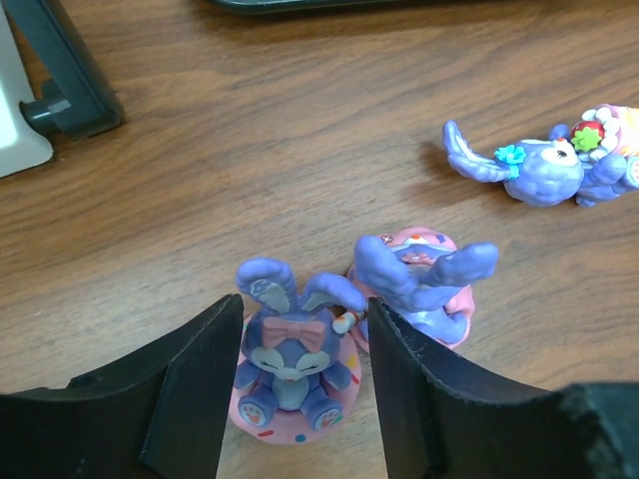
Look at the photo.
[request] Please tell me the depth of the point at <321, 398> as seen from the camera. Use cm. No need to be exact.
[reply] 16 cm
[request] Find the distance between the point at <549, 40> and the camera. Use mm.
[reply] 205 mm
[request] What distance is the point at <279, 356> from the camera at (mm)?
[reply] 136 mm
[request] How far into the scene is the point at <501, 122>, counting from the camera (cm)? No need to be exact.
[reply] 20 cm
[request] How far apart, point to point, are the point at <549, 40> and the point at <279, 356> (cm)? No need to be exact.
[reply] 21 cm
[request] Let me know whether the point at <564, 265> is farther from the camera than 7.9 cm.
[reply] yes
